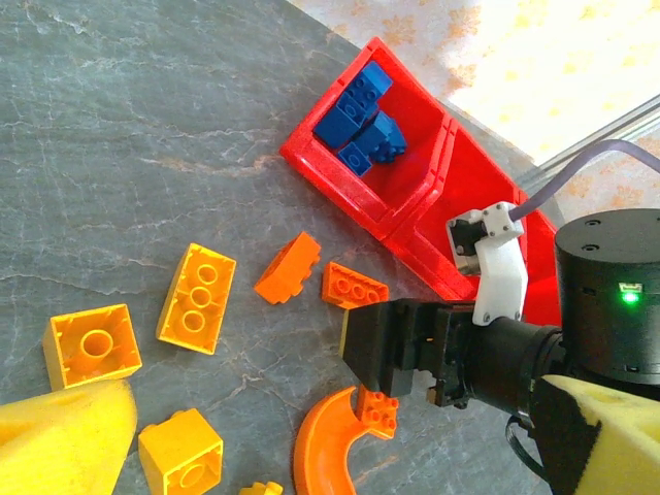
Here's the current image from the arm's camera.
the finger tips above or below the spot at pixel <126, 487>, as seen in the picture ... above
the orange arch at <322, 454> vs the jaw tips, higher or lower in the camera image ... lower
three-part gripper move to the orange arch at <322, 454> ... 0.2 inches left, 6.1 inches down, 4.0 inches forward
